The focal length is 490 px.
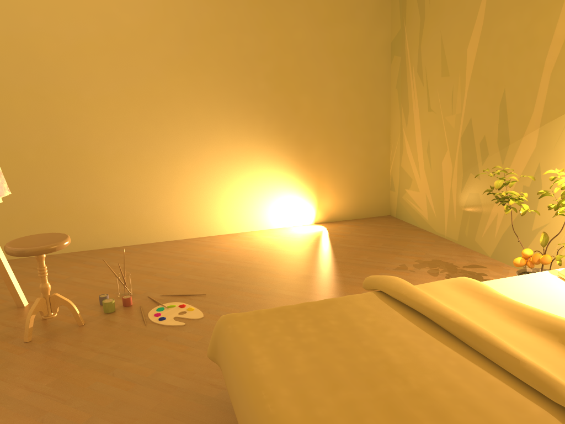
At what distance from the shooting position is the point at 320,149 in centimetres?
499

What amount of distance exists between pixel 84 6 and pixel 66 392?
10.6 feet

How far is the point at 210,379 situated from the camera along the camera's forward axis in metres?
2.33

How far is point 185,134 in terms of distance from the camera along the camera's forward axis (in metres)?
4.57

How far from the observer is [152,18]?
429cm

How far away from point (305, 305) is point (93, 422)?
101cm

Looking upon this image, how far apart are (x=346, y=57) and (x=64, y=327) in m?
3.53

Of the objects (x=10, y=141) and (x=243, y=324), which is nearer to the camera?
(x=243, y=324)

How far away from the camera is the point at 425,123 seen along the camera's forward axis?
453 centimetres

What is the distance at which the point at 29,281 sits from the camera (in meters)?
3.77

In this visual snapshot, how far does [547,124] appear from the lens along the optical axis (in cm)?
320

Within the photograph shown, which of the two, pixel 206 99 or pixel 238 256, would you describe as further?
pixel 206 99

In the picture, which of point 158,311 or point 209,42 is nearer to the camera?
point 158,311

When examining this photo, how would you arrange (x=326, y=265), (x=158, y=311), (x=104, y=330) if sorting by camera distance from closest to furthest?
(x=104, y=330) < (x=158, y=311) < (x=326, y=265)

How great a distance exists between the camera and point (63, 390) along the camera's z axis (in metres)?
2.29

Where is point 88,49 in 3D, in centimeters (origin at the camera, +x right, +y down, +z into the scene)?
(-167, -139, 420)

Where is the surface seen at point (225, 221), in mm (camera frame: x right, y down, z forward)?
(-566, 96, 4853)

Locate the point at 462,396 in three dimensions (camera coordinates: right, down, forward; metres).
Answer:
(0.52, 0.53, 1.41)

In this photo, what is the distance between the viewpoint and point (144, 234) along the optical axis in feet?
15.3

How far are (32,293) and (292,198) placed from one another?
8.27ft

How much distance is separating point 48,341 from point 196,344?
0.87 meters

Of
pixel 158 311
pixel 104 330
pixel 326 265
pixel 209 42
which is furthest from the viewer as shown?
pixel 209 42

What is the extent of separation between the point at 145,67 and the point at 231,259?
187cm
